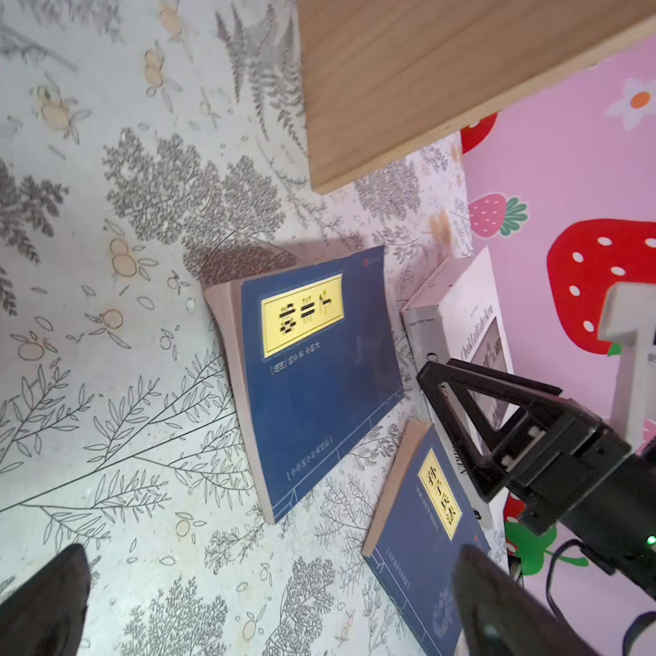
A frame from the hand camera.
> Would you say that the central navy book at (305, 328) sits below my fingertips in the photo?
no
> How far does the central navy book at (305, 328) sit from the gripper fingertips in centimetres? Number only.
15.8
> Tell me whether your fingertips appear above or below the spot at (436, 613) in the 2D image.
above
